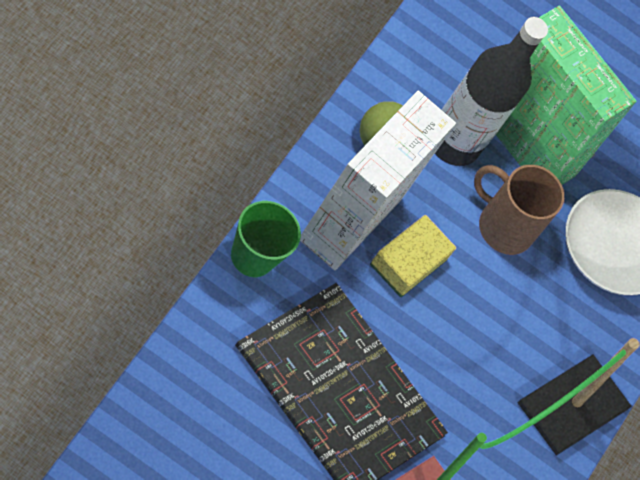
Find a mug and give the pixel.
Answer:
(518, 207)

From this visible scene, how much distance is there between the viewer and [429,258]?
3570mm

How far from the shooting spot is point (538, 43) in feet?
11.35

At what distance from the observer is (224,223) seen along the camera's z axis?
449.7cm

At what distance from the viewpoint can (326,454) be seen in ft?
11.26

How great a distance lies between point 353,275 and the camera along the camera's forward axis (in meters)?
3.57

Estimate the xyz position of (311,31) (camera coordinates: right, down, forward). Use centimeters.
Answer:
(-1.4, -35.1, 470.9)

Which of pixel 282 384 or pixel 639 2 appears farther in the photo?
pixel 639 2

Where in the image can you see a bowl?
(607, 240)

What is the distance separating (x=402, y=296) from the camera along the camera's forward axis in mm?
3574

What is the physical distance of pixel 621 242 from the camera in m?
3.71

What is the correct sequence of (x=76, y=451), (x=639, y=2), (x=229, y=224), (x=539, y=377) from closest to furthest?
(x=76, y=451) → (x=539, y=377) → (x=639, y=2) → (x=229, y=224)

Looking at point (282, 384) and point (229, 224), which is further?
point (229, 224)

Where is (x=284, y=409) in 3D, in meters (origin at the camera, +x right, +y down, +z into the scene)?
(-0.044, 0.209, 3.450)

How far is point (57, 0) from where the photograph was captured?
4.59 m

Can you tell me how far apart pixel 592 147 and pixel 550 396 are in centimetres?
33.3

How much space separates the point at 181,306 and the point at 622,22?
31.87 inches

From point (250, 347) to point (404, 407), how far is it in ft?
0.68

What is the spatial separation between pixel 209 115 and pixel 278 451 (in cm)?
124.5
